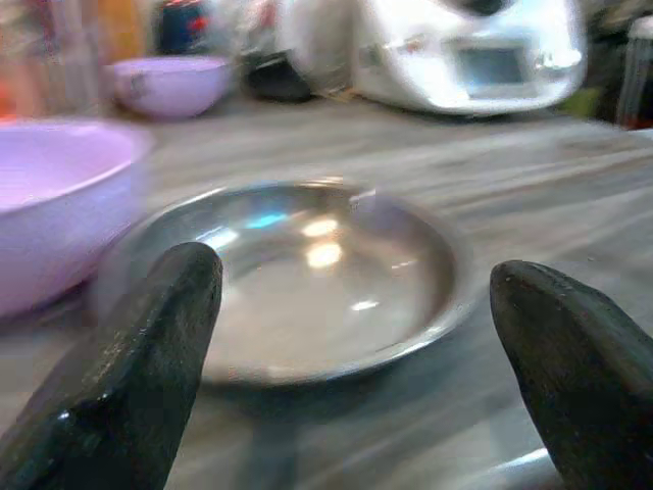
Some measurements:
Guess how far the spot at pixel x=453, y=76 is from the lens.
(A) 14.1 cm
(B) 21.5 cm
(C) 32.8 cm
(D) 50.0 cm
D
How far is the spot at pixel x=285, y=206 located from the spot at pixel x=103, y=258?
(A) 4.5 cm
(B) 2.1 cm
(C) 9.9 cm
(D) 21.5 cm
C
How far is the spot at pixel x=560, y=56 to the spot at pixel x=327, y=277?
(A) 79.6 cm
(B) 50.7 cm
B
Check: the spot at pixel x=103, y=258 nearer than 9 cm to camera?
(A) Yes
(B) No
B
From where this photo was taken, how far away is the spot at pixel x=560, y=56?
(A) 52.8 cm
(B) 22.2 cm
(C) 34.2 cm
A
The spot at pixel x=271, y=206 and the spot at pixel x=281, y=236: distance?
1.9 cm
How far into the scene is the spot at pixel x=271, y=206, counting from the camera?
(A) 15.5 cm
(B) 23.9 cm
B
